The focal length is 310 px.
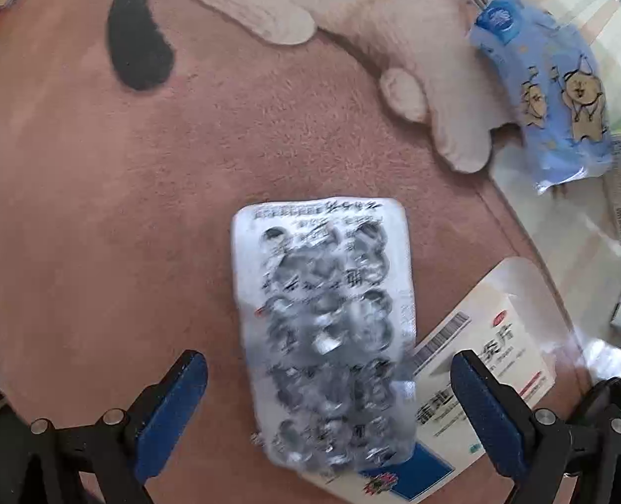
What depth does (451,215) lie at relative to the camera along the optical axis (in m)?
0.125

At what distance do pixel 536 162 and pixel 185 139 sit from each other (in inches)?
6.35

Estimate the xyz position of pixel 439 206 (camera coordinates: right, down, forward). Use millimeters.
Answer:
(56, -20, 125)

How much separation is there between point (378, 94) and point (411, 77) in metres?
0.020

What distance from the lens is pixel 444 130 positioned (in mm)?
122

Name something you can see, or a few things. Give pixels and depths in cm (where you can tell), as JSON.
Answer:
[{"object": "white pill box", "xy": [509, 362], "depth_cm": 12.8}, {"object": "blue tissue pack", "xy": [549, 91]}, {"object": "pinkish-brown mat", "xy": [77, 206], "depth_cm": 11.0}, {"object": "silver blister sheet", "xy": [326, 324], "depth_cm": 11.9}]

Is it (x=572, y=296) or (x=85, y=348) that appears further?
(x=572, y=296)

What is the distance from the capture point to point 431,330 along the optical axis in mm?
127

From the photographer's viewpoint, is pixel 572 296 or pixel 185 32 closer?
pixel 185 32

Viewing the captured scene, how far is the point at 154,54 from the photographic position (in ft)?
0.357

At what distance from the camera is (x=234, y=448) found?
0.122 m

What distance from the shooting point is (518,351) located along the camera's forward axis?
0.129 m

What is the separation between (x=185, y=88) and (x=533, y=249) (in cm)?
18.7

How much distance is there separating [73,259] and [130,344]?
49mm

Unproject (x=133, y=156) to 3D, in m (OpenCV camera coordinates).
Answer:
(-0.076, -0.042, 0.112)

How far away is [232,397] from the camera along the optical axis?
12.1 centimetres

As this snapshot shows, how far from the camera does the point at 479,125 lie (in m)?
0.123
